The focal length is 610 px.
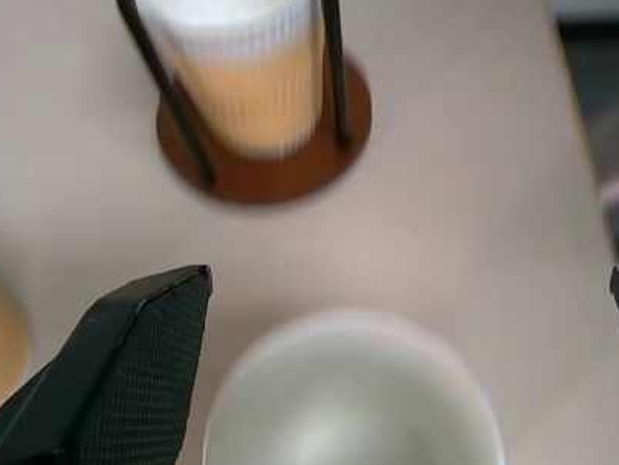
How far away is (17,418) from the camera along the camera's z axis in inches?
2.50

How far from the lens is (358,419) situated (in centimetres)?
22.8

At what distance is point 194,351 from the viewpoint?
9.7 cm

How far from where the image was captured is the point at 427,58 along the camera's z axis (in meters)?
0.30

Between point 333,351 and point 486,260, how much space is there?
0.11 m

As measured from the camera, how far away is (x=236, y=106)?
245 millimetres

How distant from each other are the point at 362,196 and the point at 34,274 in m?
0.15

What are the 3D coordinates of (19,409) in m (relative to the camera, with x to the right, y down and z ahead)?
(-0.031, 0.019, 0.065)

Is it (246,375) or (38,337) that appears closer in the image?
(246,375)

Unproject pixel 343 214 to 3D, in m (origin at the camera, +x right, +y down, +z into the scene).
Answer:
(0.015, -0.008, 0.271)

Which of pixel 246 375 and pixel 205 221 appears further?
pixel 205 221

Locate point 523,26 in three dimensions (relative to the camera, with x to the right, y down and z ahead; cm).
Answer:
(11.1, -10.7, 30.7)

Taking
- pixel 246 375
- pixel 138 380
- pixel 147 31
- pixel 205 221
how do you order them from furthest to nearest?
pixel 205 221 > pixel 147 31 > pixel 246 375 > pixel 138 380

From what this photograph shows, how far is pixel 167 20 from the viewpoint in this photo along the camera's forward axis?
20.6 cm

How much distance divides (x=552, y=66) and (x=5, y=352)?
27.6 cm

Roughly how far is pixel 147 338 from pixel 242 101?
17.8cm

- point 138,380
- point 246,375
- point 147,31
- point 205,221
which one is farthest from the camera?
point 205,221

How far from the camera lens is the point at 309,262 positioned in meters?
0.26

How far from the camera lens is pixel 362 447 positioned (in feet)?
0.74

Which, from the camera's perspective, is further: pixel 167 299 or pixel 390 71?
pixel 390 71

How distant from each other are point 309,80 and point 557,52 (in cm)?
14.0

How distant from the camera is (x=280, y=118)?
25.8cm

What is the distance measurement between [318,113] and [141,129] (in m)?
0.09
